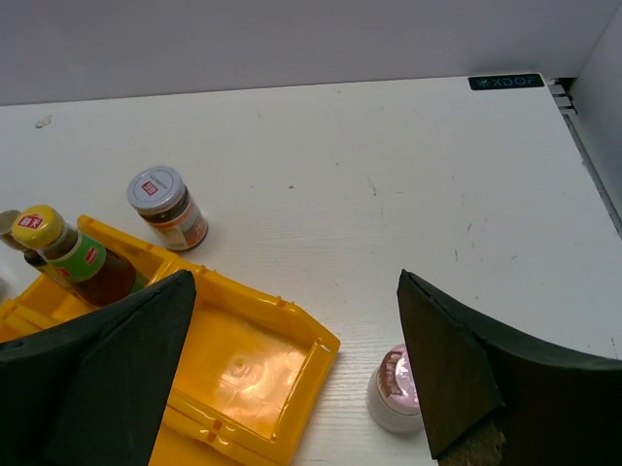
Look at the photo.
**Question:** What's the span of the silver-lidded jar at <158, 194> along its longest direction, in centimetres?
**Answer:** ~10.4 cm.

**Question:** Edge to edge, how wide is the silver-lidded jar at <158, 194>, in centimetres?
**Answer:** ~5.5 cm.

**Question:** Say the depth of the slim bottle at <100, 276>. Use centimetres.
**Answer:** ~33.3 cm.

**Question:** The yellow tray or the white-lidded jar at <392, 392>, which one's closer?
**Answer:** The white-lidded jar.

